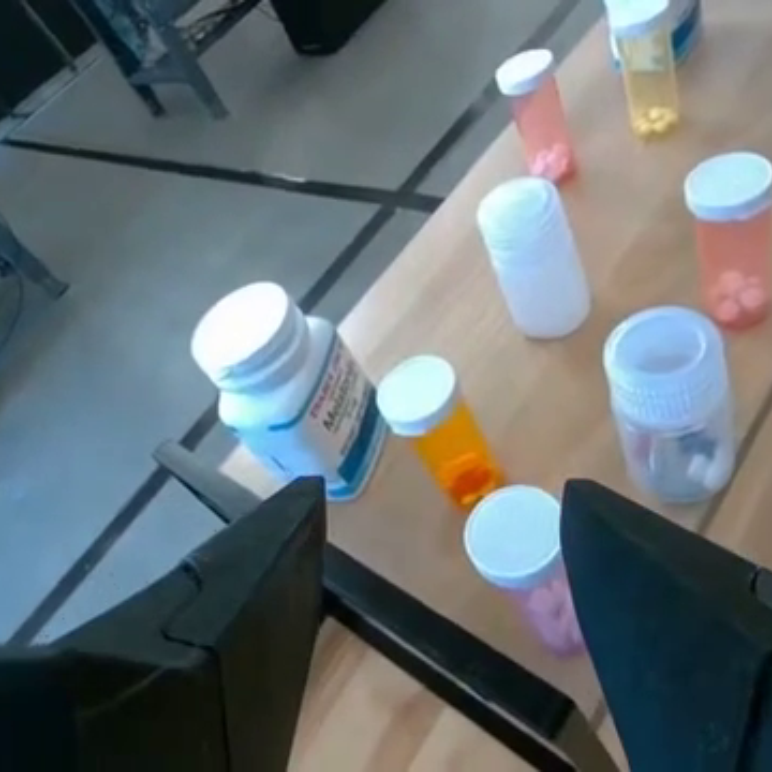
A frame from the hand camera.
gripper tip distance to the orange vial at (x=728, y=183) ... 6.9 inches.
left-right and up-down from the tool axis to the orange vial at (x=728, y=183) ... 3.9 inches right and 1.7 inches up.
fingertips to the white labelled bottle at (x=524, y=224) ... 1.5 inches right, 1.0 inches up and 6.4 inches forward.
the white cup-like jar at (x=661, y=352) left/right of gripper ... Right.
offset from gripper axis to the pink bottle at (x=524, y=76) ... 1.9 inches right and 3.3 inches up.
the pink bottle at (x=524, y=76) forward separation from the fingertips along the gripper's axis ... 10.0 inches.
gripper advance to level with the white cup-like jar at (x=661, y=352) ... 3.9 inches.
